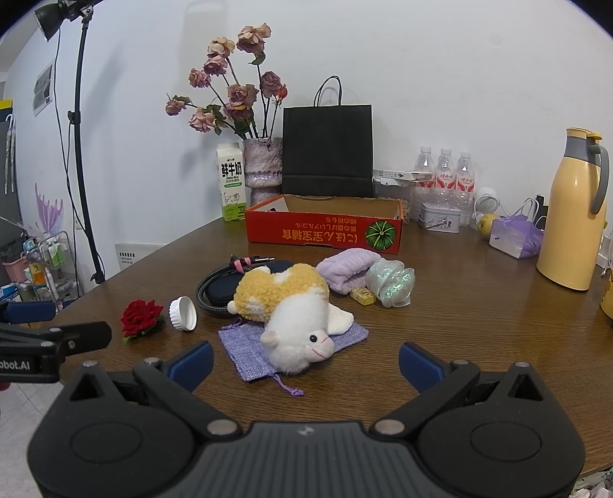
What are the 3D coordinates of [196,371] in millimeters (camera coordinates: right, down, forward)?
(-46, 39, 108)

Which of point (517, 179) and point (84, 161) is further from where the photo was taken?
point (84, 161)

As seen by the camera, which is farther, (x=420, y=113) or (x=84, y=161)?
(x=84, y=161)

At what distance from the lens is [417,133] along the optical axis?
27.92 inches

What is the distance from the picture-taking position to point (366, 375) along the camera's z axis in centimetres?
25.0

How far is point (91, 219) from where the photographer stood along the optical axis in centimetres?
120.4

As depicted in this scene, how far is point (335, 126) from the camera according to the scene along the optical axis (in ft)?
2.199

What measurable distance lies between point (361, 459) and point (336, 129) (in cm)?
75.5

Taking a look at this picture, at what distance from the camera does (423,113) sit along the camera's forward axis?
676 mm

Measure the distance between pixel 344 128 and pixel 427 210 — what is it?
0.301 m

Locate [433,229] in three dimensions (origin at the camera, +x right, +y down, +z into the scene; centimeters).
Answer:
(32.9, -12.3, 68.3)

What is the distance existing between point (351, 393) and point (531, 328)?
0.269 meters

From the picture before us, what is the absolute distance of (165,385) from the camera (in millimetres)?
70

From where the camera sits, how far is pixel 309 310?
0.835 feet

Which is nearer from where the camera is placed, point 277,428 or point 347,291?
point 277,428

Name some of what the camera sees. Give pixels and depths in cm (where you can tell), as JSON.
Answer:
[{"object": "lilac drawstring bag", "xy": [248, 350], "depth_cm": 27.5}, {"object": "yellow thermos", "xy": [576, 210]}, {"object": "red cardboard box", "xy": [326, 231], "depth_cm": 54.8}, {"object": "plush sheep", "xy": [295, 316], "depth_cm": 24.9}, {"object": "milk carton", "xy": [230, 182], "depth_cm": 76.1}, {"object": "white cap", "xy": [183, 312], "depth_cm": 31.4}]

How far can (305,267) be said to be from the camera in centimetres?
29.4

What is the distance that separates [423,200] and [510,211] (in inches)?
12.17
